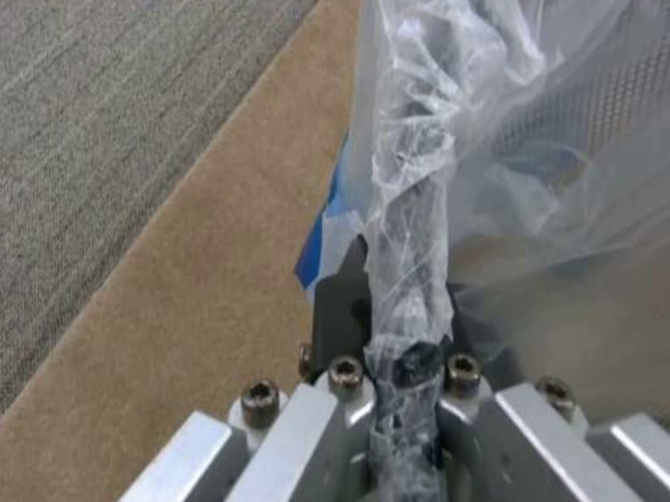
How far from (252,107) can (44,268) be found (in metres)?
0.294

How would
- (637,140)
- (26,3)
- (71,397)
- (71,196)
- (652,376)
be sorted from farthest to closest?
1. (26,3)
2. (71,196)
3. (71,397)
4. (652,376)
5. (637,140)

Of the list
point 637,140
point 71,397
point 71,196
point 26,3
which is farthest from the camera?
point 26,3

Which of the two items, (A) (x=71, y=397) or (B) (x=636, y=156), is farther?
(A) (x=71, y=397)

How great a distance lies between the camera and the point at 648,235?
19.2 centimetres

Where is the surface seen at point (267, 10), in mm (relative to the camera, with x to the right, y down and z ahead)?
(-107, -286, 684)

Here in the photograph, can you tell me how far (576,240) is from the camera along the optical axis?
206 mm

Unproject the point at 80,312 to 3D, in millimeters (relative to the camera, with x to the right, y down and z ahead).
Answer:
(-268, 49, 441)

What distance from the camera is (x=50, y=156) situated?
0.519 metres

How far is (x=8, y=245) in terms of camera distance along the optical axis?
464mm

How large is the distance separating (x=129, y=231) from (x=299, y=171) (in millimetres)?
213

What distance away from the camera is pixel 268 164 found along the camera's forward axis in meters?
0.557

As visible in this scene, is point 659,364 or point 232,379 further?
point 232,379

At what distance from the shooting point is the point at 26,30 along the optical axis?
0.594m

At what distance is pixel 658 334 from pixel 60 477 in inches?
18.12

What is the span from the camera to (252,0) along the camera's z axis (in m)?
0.688

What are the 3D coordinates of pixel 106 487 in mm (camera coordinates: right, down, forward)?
(-210, 163, 380)

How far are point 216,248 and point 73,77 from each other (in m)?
0.286

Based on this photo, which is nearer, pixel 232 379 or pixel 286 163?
pixel 232 379

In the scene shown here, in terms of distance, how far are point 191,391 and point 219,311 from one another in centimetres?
7.1

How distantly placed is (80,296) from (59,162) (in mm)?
147

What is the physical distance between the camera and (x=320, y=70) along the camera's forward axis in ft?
2.109

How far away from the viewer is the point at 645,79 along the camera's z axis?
171 mm
